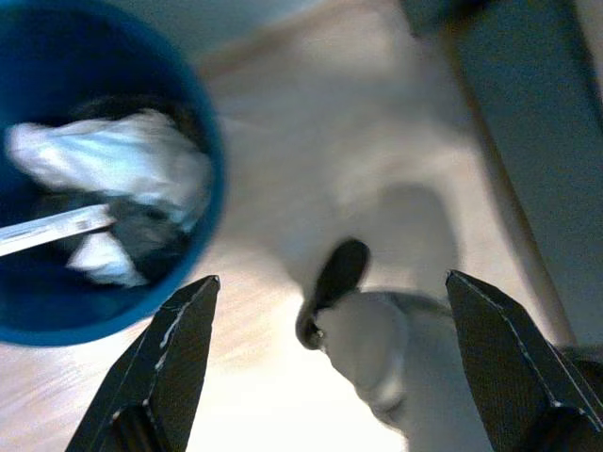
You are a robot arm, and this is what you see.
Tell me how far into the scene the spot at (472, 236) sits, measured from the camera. The distance between the lens and the spot at (472, 236) is 67.8 centimeters.
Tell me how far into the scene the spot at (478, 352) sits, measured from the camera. The distance between the lens and the spot at (478, 352) is 9.2 centimeters.
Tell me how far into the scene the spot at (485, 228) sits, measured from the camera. The distance between the lens and the spot at (485, 228) is 67.9 centimeters.
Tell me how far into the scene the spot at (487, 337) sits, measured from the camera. The distance between the lens and the spot at (487, 337) is 8.8 centimeters.
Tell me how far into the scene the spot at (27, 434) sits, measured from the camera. The distance between the lens and the spot at (27, 434) is 62.3 centimeters.
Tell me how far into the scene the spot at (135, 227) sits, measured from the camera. The distance between the lens and the spot at (135, 227) is 46.3 centimeters.
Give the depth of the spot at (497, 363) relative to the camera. The camera is separated from the spot at (497, 363) by 8.3 centimeters.
